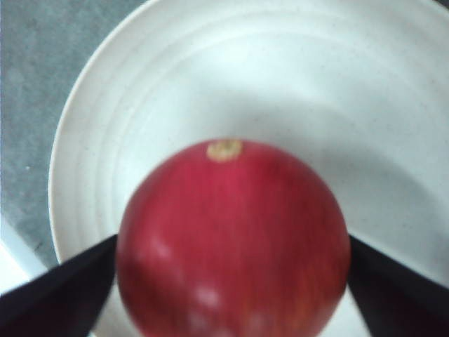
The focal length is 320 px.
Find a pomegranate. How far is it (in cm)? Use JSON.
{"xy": [231, 239], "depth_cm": 8.0}
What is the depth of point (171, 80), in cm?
15.2
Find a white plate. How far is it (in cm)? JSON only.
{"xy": [337, 84], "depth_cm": 12.9}
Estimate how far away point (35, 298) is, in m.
0.078
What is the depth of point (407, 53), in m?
0.120
